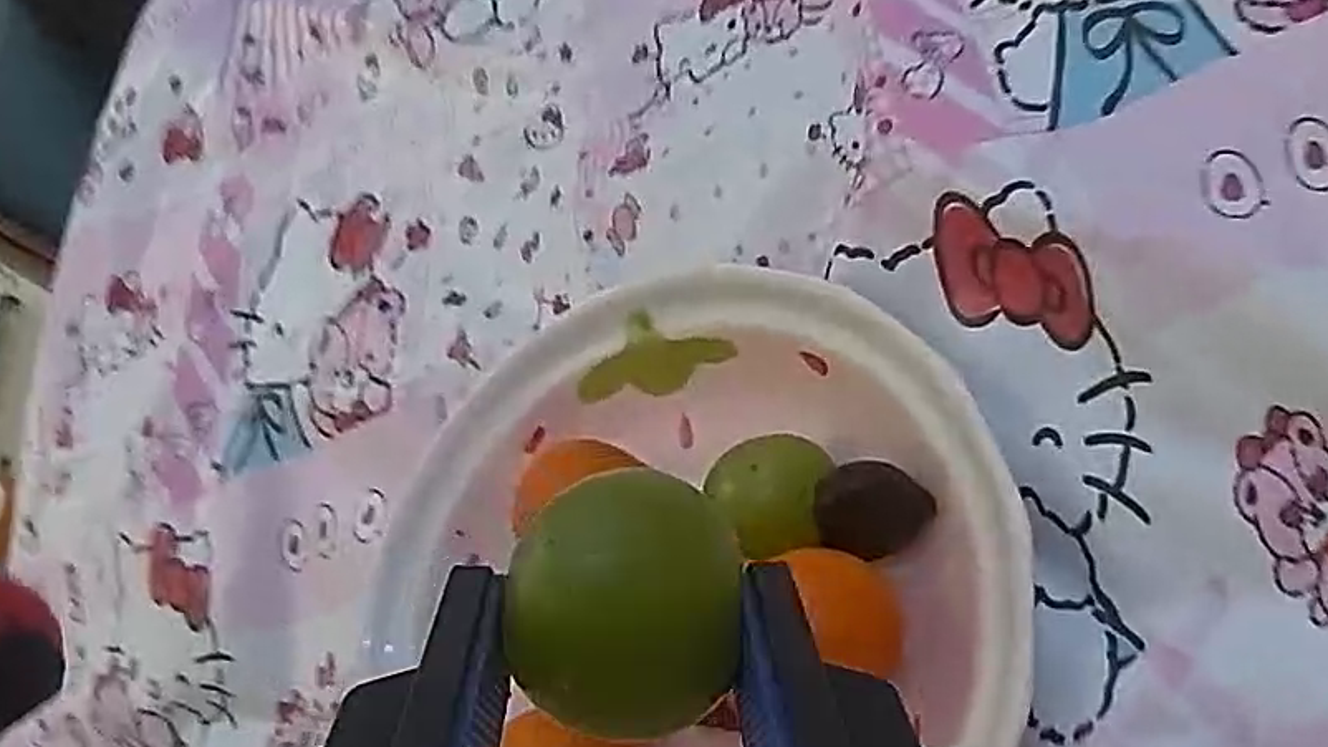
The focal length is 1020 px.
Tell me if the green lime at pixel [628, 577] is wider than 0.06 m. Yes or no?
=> No
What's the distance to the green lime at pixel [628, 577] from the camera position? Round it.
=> 0.11 m or so.
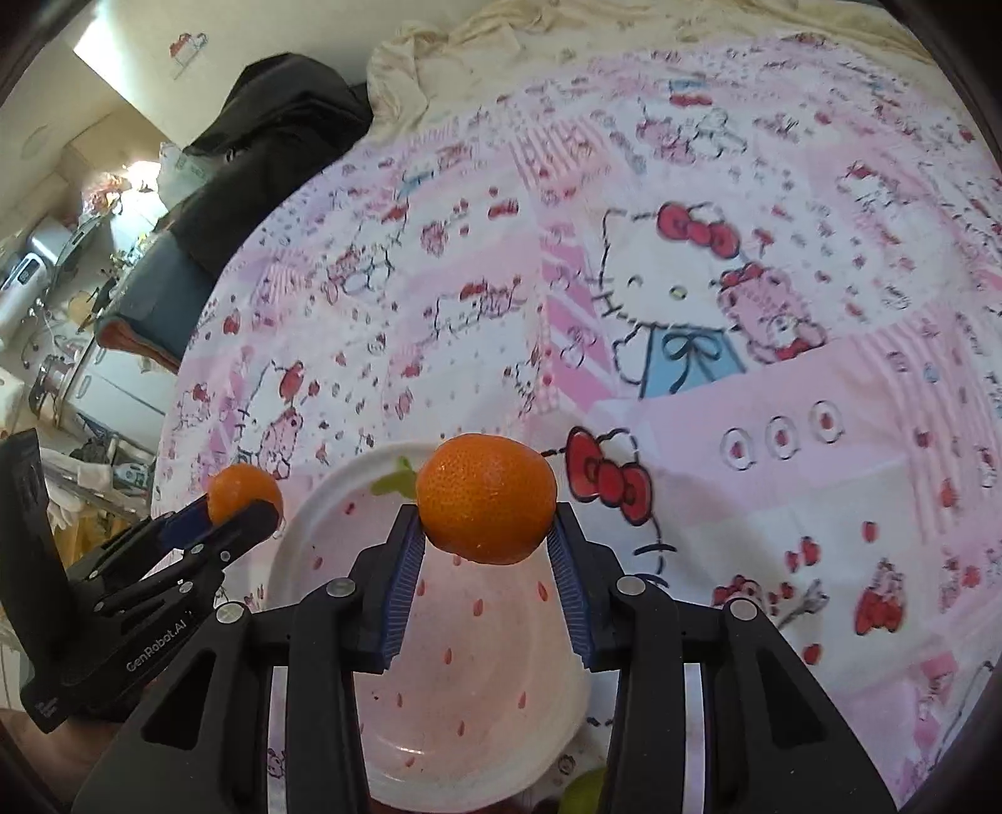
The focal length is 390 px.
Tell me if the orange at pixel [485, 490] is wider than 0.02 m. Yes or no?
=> Yes
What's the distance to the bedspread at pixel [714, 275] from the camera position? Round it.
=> 0.17 m or so.
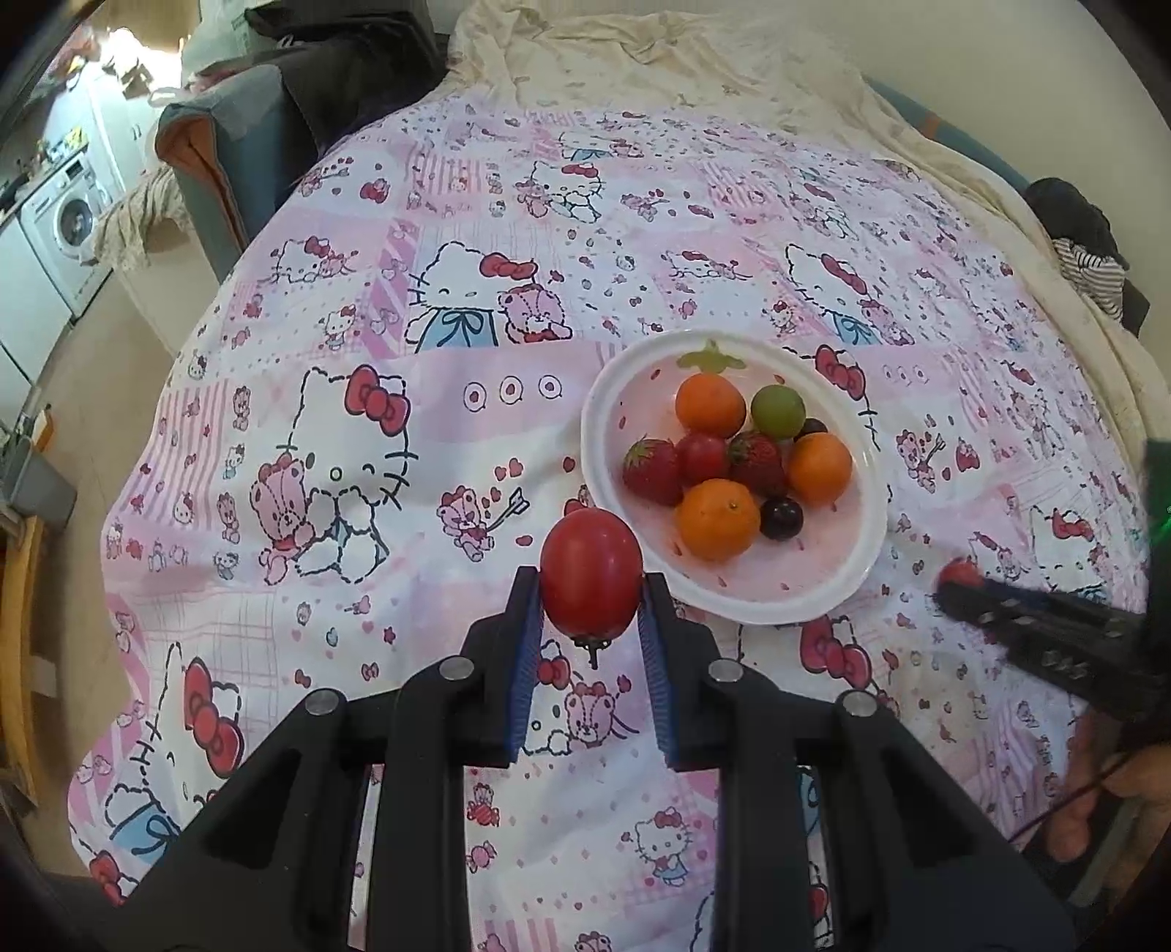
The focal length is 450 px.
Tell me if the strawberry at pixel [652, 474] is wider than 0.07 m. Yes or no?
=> No
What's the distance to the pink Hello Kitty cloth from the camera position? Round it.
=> 0.22 m or so.
